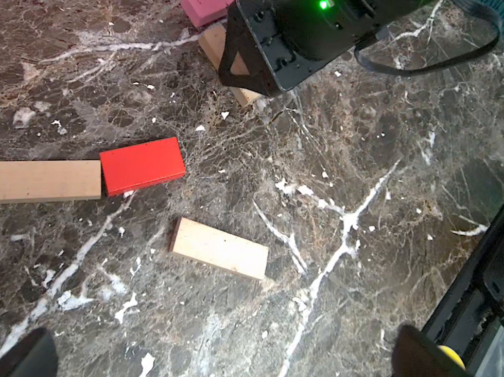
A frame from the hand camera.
The tan block at <40, 181> — left of the gripper or not?
Yes.
How far forward must the end effector still travel before its fingertips draw level with the red block at <141, 166>? Give it in inches.
6.6 inches.
How far in front of the tool tip does the tan block at <40, 181> sit along the tool axis, ignoring sideways offset? Give it in inches.
5.5 inches.
The red block at <141, 166>, left of the hand or right of it?
Left.
